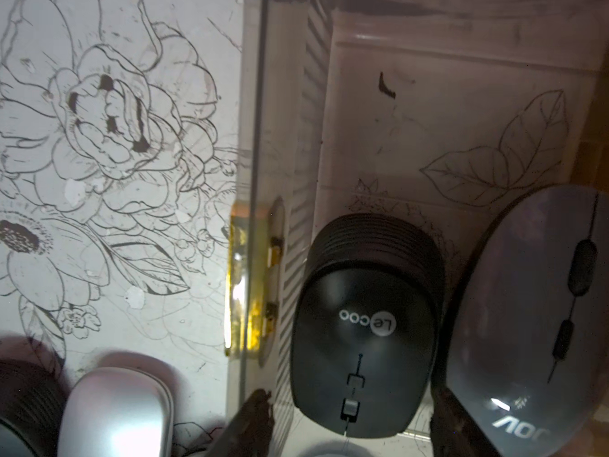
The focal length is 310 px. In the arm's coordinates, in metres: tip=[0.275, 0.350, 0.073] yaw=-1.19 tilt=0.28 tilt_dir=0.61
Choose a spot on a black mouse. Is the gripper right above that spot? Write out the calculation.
Black mouse: at (365, 326)
Where the gripper would land: (355, 373)
Offset right in the picture ≈ 0.003 m
Offset up in the picture ≈ 0.018 m
Picture right, in the arm's axes = (cos(yaw), sin(yaw)) = (cos(-1.19), sin(-1.19)) = (0.372, -0.928)
Picture up, in the arm's axes = (-sin(yaw), cos(yaw)) = (0.928, 0.372)
Move = offset right × picture right + offset up × picture up = 0.003 × (0.372, -0.928) + 0.018 × (0.928, 0.372) = (0.018, 0.004) m
Goal = tip + move = (0.275, 0.350) + (0.018, 0.004) = (0.293, 0.354) m
Length of the move = √(0.018² + 0.004²) = 0.018 m
Lined up (within 0.02 m)? 0.018 < 0.02, so yes
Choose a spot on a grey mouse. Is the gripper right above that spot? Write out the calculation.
Grey mouse: at (544, 305)
Where the gripper would land: (355, 373)
Offset right in the picture ≈ 0.064 m
Offset up in the picture ≈ 0.026 m
Picture right, in the arm's axes = (cos(yaw), sin(yaw)) = (cos(-1.19), sin(-1.19)) = (0.372, -0.928)
Picture up, in the arm's axes = (-sin(yaw), cos(yaw)) = (0.928, 0.372)
Move = offset right × picture right + offset up × picture up = 0.064 × (0.372, -0.928) + 0.026 × (0.928, 0.372) = (0.048, -0.050) m
Goal = tip + move = (0.275, 0.350) + (0.048, -0.050) = (0.323, 0.300) m
Length of the move = √(0.048² + (-0.050)²) = 0.069 m
Lined up (within 0.02 m)? 0.069 ≥ 0.02, so no
